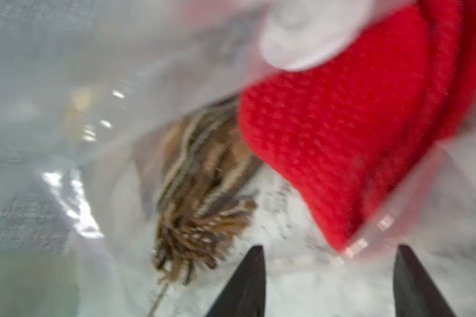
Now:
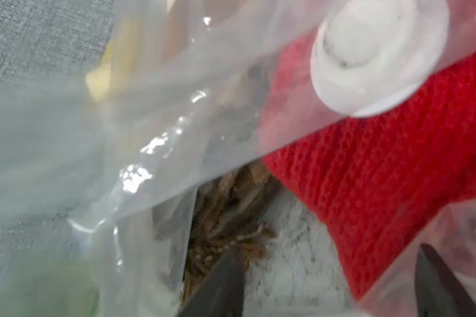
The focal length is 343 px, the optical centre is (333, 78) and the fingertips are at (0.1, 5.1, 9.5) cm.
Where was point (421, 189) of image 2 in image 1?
[371, 144]
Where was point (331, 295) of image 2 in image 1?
[305, 255]
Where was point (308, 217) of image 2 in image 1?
[283, 190]
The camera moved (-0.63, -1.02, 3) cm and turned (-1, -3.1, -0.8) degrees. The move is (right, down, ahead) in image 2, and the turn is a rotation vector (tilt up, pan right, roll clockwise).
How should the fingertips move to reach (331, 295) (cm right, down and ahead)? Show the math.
In image 1: (305, 255)
Lens distortion: small
Corrected for the turn = (305, 255) rotated by (1, 3.1, 0.8) degrees = (321, 247)
Disparity in y = 247 − 295 = -48 px
Pixels from centre = 247 − 78 = 169 px
Depth = (focal length × move down − pixels from centre × move ahead) ÷ disparity = (343 × (-1.02) − 169 × 3) ÷ (-48) = (-349.86 − 507) ÷ (-48) = -856.86 ÷ (-48) = 17.9 cm
Right of the camera ≈ -0.1 cm
Down from the camera ≈ 10.6 cm
Offset = (right, down, depth) − fingertips = (-0.1, 10.6, 17.9) − (0.1, 5.1, 9.5) = (-0.2, 5.5, 8.4) cm
Between the fingers? no
